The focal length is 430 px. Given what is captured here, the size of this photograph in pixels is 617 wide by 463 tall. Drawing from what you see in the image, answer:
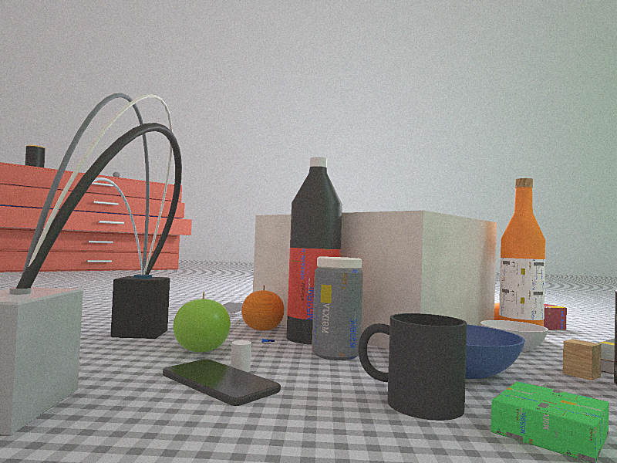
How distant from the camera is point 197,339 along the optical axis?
0.590 m

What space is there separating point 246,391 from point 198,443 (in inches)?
3.99

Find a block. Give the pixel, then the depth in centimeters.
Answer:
(581,359), 56.1 centimeters

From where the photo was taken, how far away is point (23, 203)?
69.12 inches

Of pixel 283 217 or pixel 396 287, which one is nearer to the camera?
pixel 396 287

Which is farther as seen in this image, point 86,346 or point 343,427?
point 86,346

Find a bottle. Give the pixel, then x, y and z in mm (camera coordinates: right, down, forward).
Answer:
(310, 244), at (3, 21, 698)

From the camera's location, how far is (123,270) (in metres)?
2.086

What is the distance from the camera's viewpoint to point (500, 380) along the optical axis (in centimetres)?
53.6

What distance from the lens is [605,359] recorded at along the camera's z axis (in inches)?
23.32

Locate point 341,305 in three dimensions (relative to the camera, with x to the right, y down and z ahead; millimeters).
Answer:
(46, 104, 600)

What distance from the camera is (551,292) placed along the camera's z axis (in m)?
1.783

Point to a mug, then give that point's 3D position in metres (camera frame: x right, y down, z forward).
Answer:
(422, 364), at (0.109, 0.127, 0.409)

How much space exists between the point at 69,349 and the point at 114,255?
1.761 meters

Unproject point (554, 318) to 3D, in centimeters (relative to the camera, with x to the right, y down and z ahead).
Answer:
(52.1, 18.3, 90.5)

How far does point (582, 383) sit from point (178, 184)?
2.129 feet

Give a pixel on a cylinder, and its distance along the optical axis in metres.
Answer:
(241, 355), 0.528 metres

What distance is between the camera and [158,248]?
0.744 m

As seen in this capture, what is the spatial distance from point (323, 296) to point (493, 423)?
0.915 ft

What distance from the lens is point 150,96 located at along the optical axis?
0.526 meters

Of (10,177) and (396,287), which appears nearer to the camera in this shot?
(396,287)
